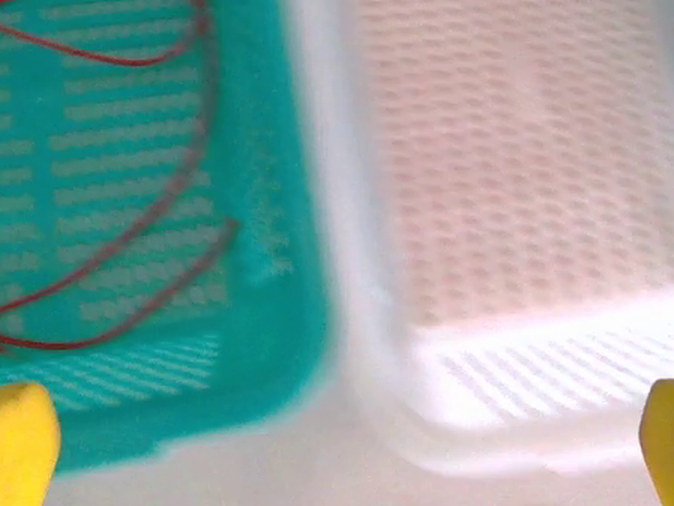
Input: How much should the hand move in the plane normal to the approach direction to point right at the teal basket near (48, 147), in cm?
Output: Left 15.6 centimetres / down 4.1 centimetres
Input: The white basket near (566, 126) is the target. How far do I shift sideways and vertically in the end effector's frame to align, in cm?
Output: Right 12.6 centimetres / down 3.9 centimetres
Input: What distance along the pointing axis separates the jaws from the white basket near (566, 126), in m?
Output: 0.250 metres
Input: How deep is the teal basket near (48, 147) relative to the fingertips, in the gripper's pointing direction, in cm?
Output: 21.9 centimetres
